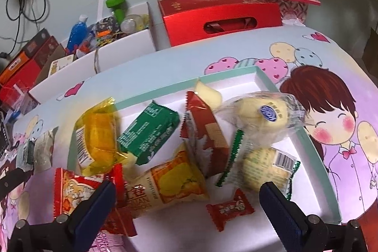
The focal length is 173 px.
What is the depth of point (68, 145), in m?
0.251
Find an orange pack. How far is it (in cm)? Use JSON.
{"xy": [172, 186], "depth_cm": 15.1}
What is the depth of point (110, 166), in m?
0.184
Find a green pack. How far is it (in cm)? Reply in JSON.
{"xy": [150, 135], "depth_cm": 19.7}
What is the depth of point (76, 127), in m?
0.200
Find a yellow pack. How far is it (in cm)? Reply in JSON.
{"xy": [96, 138], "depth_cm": 18.7}
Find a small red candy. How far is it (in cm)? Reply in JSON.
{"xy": [230, 210], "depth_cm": 14.6}
